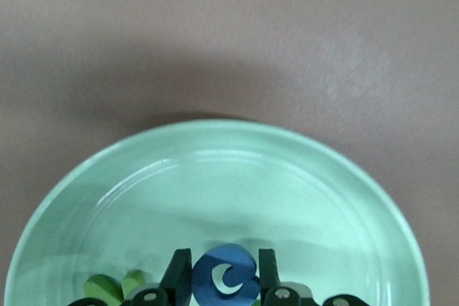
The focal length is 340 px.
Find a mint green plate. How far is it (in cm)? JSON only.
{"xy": [202, 184], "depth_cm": 16.4}
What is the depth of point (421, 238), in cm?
17.7
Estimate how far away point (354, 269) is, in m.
0.172
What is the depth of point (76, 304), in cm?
10.8
